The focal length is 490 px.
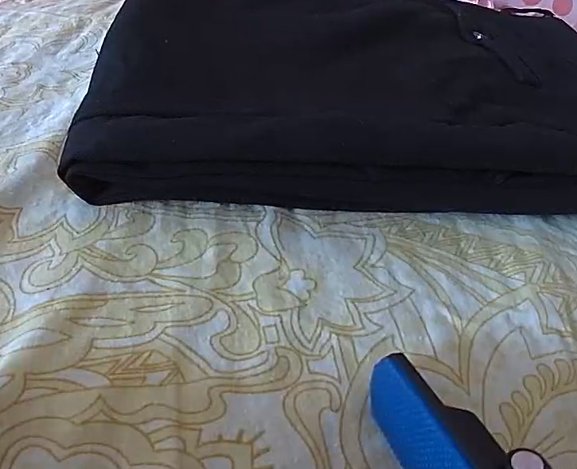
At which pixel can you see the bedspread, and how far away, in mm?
(173,312), 129 mm

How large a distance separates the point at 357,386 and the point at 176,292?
0.184 ft

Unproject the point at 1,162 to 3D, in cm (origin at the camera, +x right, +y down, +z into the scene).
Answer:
(-10.9, -2.8, 16.4)

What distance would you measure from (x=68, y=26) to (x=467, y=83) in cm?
24.5

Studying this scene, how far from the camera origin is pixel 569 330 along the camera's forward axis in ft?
0.474

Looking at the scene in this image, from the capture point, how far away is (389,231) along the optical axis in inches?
6.67

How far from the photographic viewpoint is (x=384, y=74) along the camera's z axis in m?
0.224

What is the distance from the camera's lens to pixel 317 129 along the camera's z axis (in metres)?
0.157

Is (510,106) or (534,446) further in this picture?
(510,106)

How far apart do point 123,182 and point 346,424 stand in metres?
0.100

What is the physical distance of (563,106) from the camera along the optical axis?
224 mm

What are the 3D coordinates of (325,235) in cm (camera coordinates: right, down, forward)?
(1.2, 0.0, 16.3)

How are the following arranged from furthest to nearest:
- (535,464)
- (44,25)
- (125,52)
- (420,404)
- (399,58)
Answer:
1. (44,25)
2. (399,58)
3. (125,52)
4. (420,404)
5. (535,464)

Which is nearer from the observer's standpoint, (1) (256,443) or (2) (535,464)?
(2) (535,464)

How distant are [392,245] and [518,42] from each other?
214 millimetres

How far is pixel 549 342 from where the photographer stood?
5.48 inches

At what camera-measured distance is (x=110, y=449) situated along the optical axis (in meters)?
0.096

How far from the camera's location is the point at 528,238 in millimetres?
178
